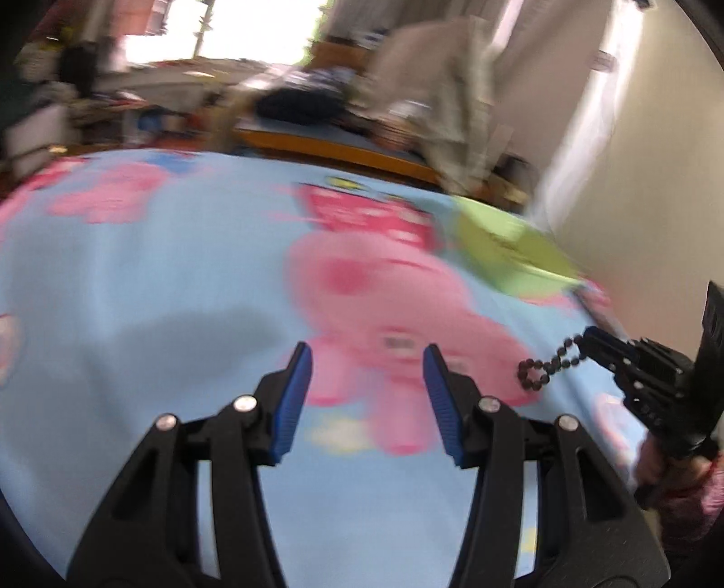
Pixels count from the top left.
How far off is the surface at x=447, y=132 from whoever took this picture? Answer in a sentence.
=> I'd estimate 20.0in.
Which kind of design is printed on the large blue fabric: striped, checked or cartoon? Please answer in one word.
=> Cartoon
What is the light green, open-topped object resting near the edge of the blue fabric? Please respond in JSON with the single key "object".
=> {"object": "basket"}
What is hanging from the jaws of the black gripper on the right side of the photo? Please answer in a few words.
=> A string of dark beads
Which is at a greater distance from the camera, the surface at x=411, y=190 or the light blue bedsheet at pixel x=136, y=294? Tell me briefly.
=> Probably the surface at x=411, y=190.
